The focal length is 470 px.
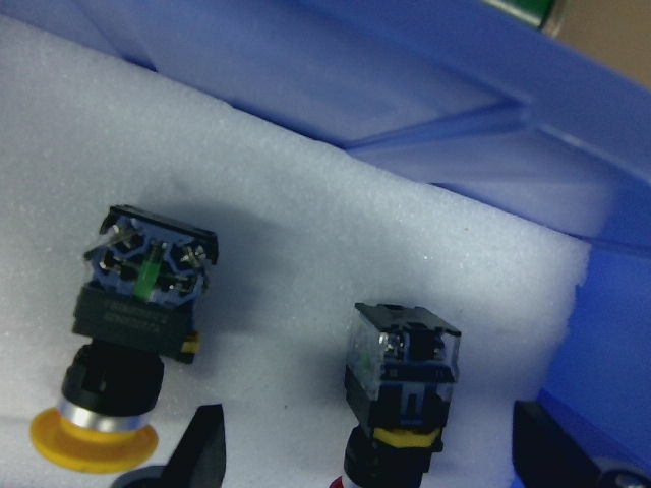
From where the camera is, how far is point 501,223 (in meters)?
0.196

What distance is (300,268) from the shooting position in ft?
0.589

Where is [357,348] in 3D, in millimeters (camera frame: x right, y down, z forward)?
(11, 38, 177)

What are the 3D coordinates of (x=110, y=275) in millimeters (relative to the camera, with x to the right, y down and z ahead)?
(-65, 9, 141)

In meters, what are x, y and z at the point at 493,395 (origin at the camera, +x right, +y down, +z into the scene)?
(0.072, 0.065, 0.205)

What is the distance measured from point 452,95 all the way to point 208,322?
126 millimetres

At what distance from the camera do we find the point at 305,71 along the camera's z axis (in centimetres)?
10.0

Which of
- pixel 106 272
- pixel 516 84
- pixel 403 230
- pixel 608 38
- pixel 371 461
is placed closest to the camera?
pixel 516 84

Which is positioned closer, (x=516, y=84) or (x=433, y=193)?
(x=516, y=84)

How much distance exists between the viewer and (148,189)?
16.5 cm

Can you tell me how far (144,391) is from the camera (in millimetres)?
149

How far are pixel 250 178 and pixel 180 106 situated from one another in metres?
0.034

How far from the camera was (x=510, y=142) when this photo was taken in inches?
3.52

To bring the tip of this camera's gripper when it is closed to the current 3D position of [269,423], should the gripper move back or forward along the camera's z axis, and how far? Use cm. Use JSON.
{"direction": "forward", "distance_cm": 2.4}

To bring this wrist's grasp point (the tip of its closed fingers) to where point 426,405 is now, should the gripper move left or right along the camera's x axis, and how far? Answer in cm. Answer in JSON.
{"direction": "right", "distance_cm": 2.1}

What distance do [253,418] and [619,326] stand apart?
150 mm

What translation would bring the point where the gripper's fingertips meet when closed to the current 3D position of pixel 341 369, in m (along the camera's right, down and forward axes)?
(-0.007, -0.008, 0.028)

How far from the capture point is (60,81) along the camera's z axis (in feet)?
0.512

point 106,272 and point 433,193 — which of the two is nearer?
point 106,272

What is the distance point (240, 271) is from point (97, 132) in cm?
6.8

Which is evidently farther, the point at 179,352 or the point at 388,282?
the point at 388,282

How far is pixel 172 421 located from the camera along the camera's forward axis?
17.7 centimetres

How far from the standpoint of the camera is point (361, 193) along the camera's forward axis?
18.1 centimetres

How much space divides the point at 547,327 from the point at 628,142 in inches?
5.71

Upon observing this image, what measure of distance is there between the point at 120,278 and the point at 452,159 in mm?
102

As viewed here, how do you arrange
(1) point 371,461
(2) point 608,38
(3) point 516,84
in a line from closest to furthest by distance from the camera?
(3) point 516,84 < (1) point 371,461 < (2) point 608,38

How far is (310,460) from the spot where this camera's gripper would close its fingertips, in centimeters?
4.6
